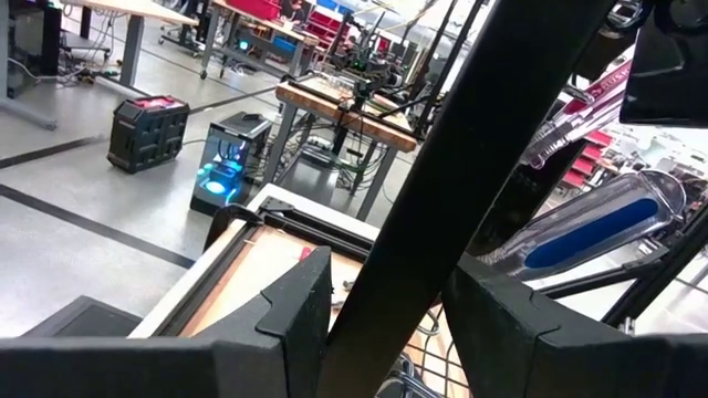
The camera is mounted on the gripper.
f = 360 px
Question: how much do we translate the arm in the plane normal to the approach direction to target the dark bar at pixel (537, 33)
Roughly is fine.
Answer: right by 25 mm / up by 63 mm

